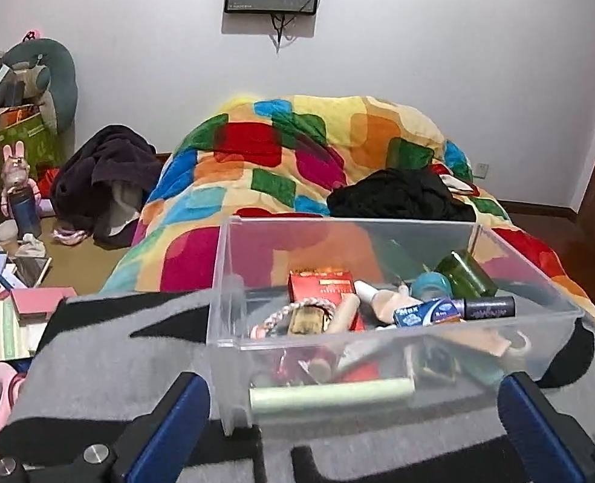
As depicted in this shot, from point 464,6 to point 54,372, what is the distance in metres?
2.020

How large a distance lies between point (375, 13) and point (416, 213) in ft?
4.127

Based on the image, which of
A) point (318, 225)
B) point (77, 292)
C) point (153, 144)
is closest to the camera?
point (318, 225)

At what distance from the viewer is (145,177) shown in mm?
891

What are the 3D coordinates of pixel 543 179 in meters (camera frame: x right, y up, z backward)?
(1.572, 0.443, -2.006)

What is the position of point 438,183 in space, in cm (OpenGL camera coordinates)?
(33.7, 14.6, -85.1)

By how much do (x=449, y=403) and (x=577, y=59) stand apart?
2.361m

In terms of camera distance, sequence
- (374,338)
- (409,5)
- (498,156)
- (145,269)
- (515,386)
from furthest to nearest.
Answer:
1. (498,156)
2. (409,5)
3. (145,269)
4. (374,338)
5. (515,386)

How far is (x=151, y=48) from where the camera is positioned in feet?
4.848

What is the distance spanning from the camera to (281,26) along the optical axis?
1.497 meters

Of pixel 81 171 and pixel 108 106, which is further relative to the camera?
pixel 108 106

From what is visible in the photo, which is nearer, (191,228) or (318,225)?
(318,225)

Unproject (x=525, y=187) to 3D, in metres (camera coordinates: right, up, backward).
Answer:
(1.436, 0.375, -2.035)

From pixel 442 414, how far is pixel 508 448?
0.174ft

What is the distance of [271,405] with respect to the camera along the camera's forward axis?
0.202 metres

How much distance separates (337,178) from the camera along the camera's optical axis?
891 mm

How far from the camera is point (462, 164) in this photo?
1.026 m

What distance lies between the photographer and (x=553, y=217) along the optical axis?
2.109 meters

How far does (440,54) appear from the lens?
1592 millimetres

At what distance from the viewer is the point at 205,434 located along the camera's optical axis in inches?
7.90

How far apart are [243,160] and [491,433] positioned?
0.730 meters

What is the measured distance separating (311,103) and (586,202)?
2109mm

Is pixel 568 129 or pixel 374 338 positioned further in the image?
pixel 568 129
